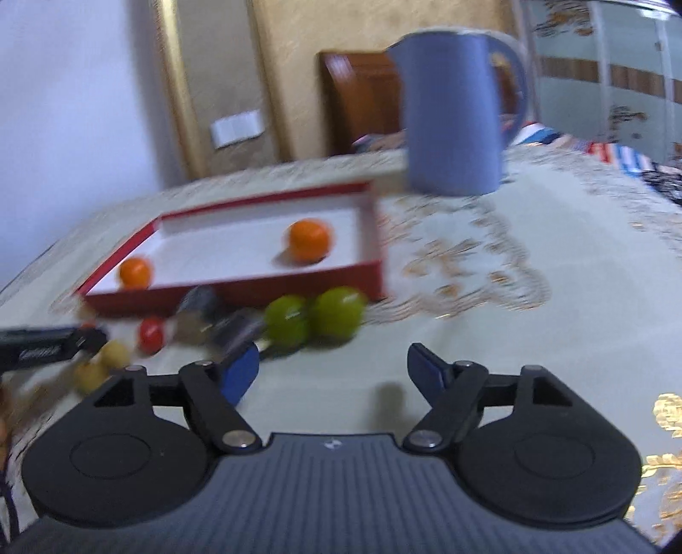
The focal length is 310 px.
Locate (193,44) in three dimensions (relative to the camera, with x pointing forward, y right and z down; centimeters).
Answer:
(79.3, -46.9, -76.1)

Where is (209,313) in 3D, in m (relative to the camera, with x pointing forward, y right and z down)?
(0.223, -0.092, 0.032)

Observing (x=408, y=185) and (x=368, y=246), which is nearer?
(x=368, y=246)

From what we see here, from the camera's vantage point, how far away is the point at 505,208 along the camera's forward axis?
1.120 ft

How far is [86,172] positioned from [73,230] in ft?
0.893

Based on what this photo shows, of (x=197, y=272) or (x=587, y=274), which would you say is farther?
(x=197, y=272)

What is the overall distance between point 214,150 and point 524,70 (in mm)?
963

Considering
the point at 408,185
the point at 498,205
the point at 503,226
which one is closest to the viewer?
the point at 503,226

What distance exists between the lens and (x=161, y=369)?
0.206 metres

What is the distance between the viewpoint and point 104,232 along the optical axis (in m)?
0.554

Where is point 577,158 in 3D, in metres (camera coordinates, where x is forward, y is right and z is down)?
(0.513, 0.542, -0.246)

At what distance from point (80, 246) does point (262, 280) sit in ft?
1.844

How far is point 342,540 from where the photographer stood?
3.3cm

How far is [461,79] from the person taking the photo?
0.327 metres

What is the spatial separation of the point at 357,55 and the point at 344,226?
1215 mm

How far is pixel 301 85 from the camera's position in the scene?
1.127m

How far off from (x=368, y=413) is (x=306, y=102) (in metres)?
1.267

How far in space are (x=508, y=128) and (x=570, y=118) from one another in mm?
3266

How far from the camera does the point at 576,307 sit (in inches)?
7.34

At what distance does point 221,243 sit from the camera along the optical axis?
1.230ft

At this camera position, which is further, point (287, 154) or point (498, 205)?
point (287, 154)

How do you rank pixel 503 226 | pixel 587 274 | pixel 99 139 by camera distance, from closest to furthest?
pixel 587 274 → pixel 503 226 → pixel 99 139

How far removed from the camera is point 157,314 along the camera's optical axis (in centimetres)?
26.6
